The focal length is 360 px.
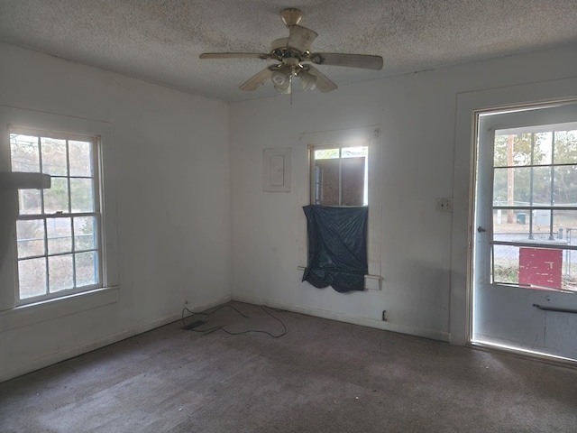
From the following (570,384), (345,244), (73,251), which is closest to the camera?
(570,384)

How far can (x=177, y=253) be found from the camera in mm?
4020

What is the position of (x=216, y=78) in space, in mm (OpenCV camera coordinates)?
(-722, -1393, 3596)

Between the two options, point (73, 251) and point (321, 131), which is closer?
point (73, 251)

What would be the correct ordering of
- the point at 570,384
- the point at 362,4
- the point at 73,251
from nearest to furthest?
the point at 362,4 → the point at 570,384 → the point at 73,251

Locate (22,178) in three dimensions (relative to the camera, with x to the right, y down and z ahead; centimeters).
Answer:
(-178, -26, 238)

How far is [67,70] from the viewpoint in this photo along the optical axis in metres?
3.02

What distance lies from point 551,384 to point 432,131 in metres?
2.25

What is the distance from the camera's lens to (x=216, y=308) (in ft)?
14.6

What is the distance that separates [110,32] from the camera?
255 cm

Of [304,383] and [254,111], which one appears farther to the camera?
[254,111]

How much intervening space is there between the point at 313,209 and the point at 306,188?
0.86 feet

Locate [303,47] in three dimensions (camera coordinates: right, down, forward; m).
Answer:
(0.09, -1.02, 2.15)

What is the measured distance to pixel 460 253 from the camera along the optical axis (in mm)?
3262

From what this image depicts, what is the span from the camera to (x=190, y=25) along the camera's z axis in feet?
8.05

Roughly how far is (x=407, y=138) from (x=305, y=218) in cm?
140

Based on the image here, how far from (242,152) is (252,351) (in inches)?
97.0

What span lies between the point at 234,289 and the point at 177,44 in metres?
3.05

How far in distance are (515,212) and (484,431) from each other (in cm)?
185

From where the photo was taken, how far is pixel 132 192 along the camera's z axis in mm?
3539

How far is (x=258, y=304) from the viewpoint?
4.53m

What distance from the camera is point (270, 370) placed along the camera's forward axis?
2.87 metres

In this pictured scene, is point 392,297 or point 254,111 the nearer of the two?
point 392,297
